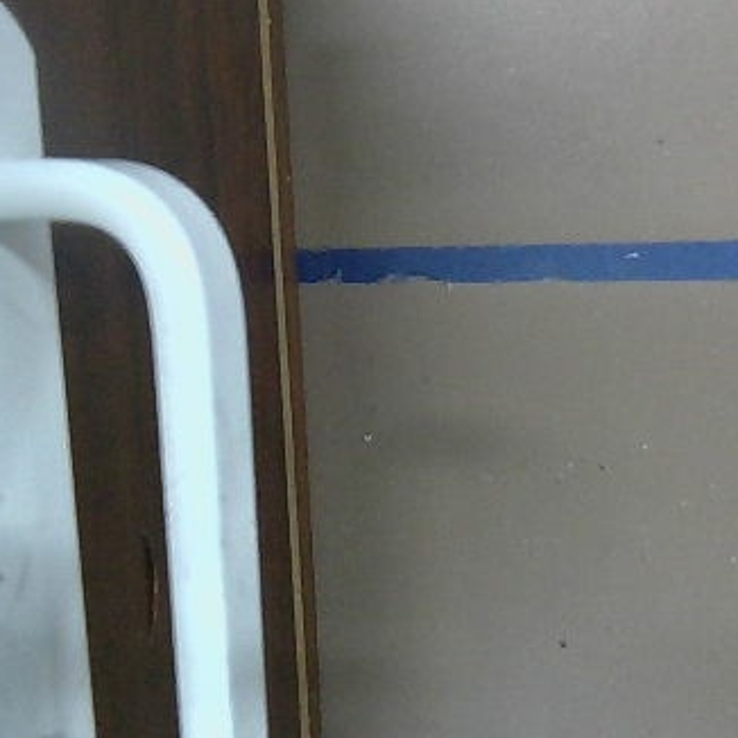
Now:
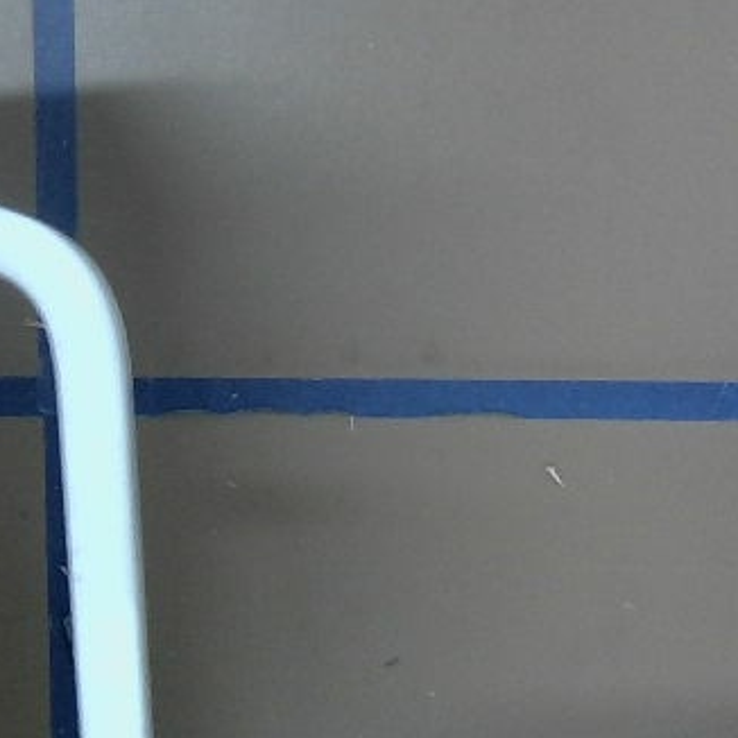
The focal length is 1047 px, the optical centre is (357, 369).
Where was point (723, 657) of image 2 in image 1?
out of view
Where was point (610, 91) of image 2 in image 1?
out of view
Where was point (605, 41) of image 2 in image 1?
out of view
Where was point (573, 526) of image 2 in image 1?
out of view
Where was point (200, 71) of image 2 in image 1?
out of view
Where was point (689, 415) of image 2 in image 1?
out of view
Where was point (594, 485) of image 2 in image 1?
out of view
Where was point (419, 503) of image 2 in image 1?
out of view
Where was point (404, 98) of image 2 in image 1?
out of view
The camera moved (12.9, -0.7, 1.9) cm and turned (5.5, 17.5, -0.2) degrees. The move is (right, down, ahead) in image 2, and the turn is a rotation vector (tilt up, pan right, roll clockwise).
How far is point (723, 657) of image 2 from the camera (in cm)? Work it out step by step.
Same point in image 1: out of view, so can't triangulate
Depth ~ 26.8 cm
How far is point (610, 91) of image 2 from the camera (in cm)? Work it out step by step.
Same point in image 1: out of view, so can't triangulate
Depth ~ 25.6 cm
